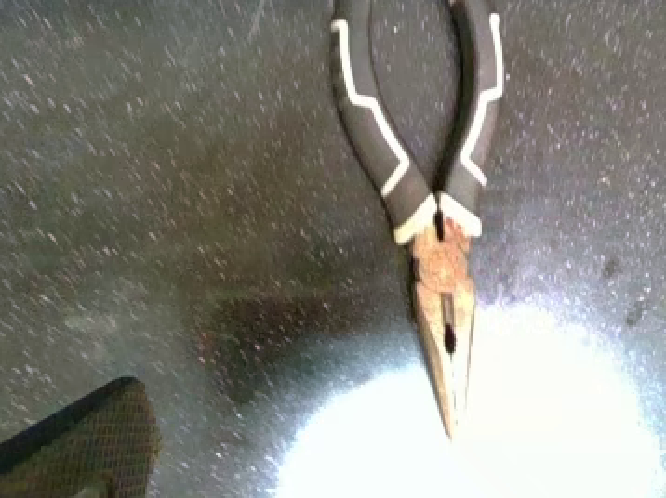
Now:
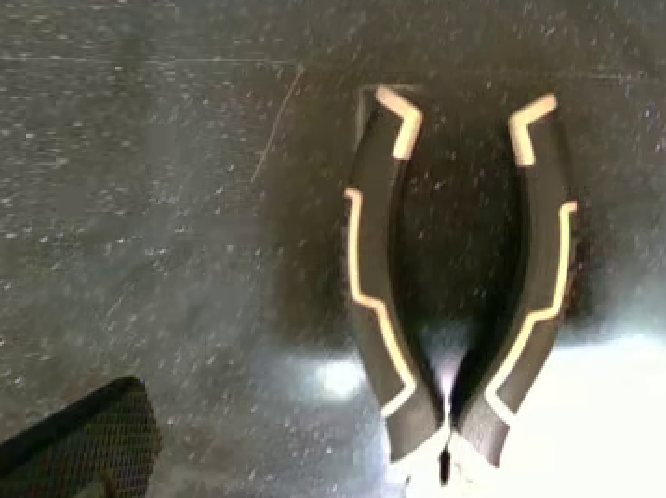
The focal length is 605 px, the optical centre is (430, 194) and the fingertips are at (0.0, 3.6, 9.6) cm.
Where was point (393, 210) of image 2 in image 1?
[370, 38]
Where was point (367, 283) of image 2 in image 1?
[360, 88]
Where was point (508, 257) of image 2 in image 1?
[456, 74]
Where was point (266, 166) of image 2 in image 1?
[259, 27]
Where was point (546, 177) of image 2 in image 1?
out of view
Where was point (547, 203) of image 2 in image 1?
[480, 15]
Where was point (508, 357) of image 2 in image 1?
[472, 130]
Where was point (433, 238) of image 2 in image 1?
[397, 69]
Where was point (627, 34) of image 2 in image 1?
out of view
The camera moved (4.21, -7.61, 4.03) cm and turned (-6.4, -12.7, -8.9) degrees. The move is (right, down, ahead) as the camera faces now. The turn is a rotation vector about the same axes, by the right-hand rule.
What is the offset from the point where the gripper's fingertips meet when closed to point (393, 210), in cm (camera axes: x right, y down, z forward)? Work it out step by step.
Match in image 1: (370, 38)
Lens distortion: small
Without the rotation = (370, 38) rotated by (6.4, 12.7, 8.9) degrees = (536, -35)
Shift in y = -35 - 210 = -245 px
Pixels from centre = -35 - 194 = -229 px
Depth = (focal length · move down - pixels from centre · move ahead) / shift = (605 · (-7.61) - (-229) · 4.03) / (-245) = (-4604.05 - (-922.87)) / (-245) = -3681.18 / (-245) = 15.0 cm
Right of the camera = (x - centre x) · depth / focal length = (393 - 430) · 15.0 / 605 = -0.9 cm
Down from the camera = (y - centre y) · depth / focal length = (210 - 194) · 15.0 / 605 = 0.4 cm
From the fingertips = (right, down, depth) - fingertips = (-0.9, 0.4, 15.0) - (0.0, 3.6, 9.6) = (-0.9, -3.2, 5.4) cm
Between the fingers? no
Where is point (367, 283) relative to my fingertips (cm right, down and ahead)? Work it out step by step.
Match in image 1: (360, 88)
Lens distortion: small
Without the rotation = (360, 88) rotated by (6.4, 12.7, 8.9) degrees = (517, 17)
Shift in y = 17 - 283 = -266 px
Pixels from centre = 17 - 194 = -177 px
Depth = (focal length · move down - pixels from centre · move ahead) / shift = (605 · (-7.61) - (-177) · 4.03) / (-266) = (-4604.05 - (-713.31)) / (-266) = -3890.74 / (-266) = 14.6 cm
Right of the camera = (x - centre x) · depth / focal length = (367 - 430) · 14.6 / 605 = -1.5 cm
Down from the camera = (y - centre y) · depth / focal length = (283 - 194) · 14.6 / 605 = 2.1 cm
From the fingertips = (right, down, depth) - fingertips = (-1.5, 2.1, 14.6) - (0.0, 3.6, 9.6) = (-1.5, -1.5, 5.0) cm
Between the fingers? no
